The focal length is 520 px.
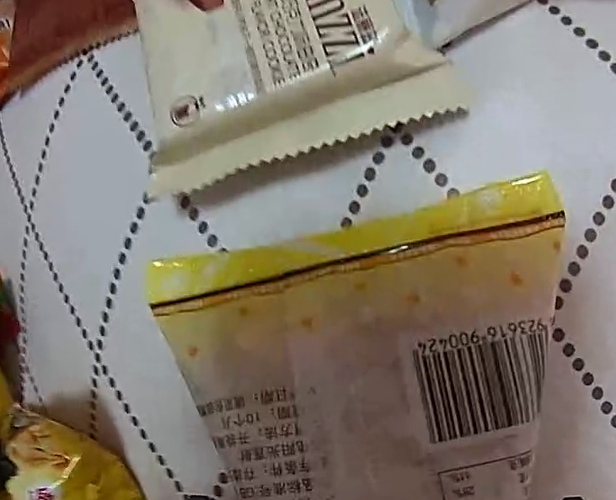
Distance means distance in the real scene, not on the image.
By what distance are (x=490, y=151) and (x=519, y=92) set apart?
0.043ft

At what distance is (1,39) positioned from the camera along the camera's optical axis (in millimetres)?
162

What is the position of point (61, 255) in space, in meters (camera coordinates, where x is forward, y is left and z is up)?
(0.141, 0.072, 0.002)

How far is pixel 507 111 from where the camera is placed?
0.093 metres

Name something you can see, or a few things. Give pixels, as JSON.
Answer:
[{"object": "matte pale-yellow packet", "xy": [372, 401]}, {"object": "cream Franzzi cookie pack", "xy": [270, 23]}]

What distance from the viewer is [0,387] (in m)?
0.152

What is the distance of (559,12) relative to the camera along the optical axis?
89 millimetres

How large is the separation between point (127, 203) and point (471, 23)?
0.300 feet

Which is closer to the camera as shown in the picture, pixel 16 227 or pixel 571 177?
pixel 571 177

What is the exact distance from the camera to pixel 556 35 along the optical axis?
0.088 metres

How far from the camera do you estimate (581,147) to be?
8.7 cm

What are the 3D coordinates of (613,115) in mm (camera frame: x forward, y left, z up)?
(84, -55, 28)

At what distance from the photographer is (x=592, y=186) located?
0.284ft

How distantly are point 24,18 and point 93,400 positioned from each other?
0.444 ft

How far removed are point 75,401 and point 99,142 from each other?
0.075m

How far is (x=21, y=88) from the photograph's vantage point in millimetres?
156

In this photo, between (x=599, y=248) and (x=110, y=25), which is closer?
(x=599, y=248)
